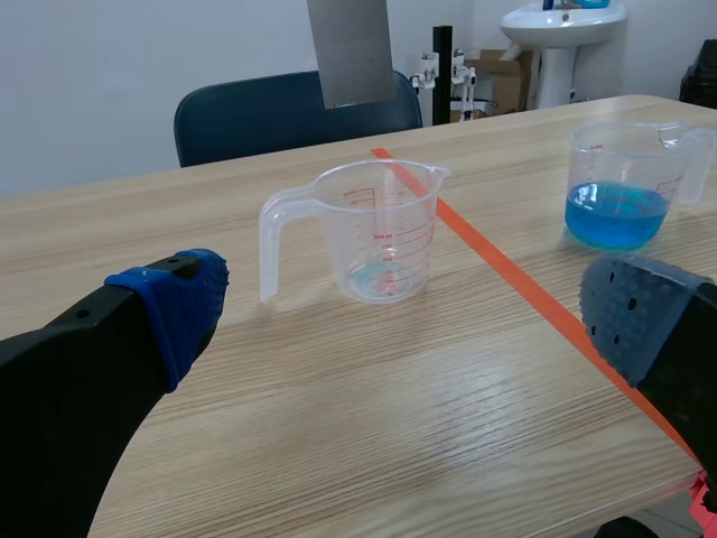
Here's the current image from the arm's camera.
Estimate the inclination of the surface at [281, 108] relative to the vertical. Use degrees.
25 deg
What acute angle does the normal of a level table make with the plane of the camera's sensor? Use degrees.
33 deg
